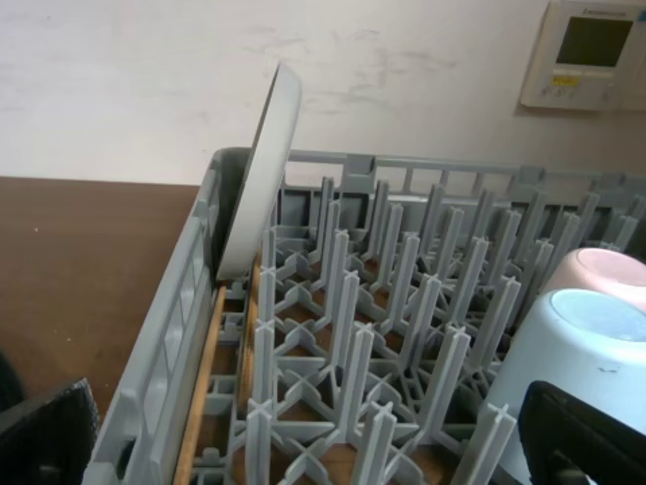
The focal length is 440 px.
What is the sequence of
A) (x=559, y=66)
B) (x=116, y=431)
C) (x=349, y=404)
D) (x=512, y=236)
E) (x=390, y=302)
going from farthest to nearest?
(x=559, y=66)
(x=512, y=236)
(x=390, y=302)
(x=349, y=404)
(x=116, y=431)

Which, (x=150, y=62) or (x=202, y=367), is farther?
(x=150, y=62)

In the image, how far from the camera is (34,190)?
552 mm

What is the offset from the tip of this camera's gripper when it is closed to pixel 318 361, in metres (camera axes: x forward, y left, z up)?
(0.222, -0.001, -0.052)

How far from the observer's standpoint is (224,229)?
1.367ft

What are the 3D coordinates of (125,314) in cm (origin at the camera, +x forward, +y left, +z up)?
(36.4, 16.8, -6.1)

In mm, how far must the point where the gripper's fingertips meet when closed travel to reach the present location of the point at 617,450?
56

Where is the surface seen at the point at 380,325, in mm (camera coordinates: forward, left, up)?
(364, -47, -68)

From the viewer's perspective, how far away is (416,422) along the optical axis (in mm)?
282

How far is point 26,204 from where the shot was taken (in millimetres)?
517

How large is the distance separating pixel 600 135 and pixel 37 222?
0.79 meters

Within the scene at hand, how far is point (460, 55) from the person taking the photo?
0.59m

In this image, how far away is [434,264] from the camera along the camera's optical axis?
0.44 meters

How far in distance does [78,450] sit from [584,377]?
199 millimetres

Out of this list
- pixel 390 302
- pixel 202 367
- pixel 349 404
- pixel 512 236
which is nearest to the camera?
pixel 349 404

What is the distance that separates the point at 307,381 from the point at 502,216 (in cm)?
27.5

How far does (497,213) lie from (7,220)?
546 mm

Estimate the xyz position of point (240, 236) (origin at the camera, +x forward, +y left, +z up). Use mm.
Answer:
(301, 58, 4)

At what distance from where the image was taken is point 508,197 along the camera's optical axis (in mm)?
505

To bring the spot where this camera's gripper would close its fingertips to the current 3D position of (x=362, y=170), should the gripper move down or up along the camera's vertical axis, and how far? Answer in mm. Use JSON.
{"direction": "up", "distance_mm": 112}

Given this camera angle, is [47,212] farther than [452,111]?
No

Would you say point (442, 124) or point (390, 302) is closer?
point (390, 302)

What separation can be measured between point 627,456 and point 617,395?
0.15 metres

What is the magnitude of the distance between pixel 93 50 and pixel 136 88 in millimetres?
63

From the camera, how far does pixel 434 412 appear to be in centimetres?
27.1

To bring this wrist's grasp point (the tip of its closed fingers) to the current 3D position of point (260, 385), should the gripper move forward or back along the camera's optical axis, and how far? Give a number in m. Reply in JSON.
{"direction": "forward", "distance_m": 0.155}

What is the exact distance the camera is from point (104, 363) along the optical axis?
0.32m
